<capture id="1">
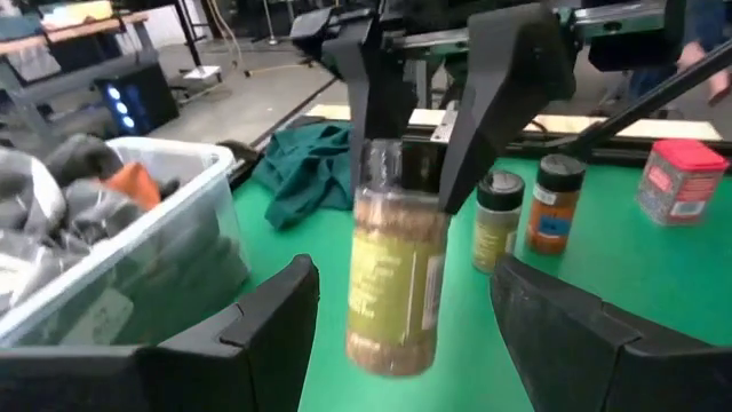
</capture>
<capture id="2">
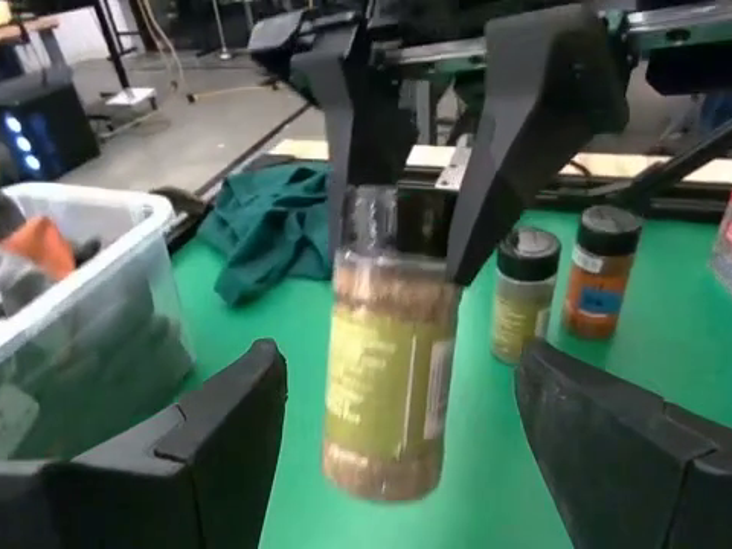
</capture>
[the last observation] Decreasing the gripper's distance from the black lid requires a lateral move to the right.
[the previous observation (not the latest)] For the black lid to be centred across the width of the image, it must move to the left.
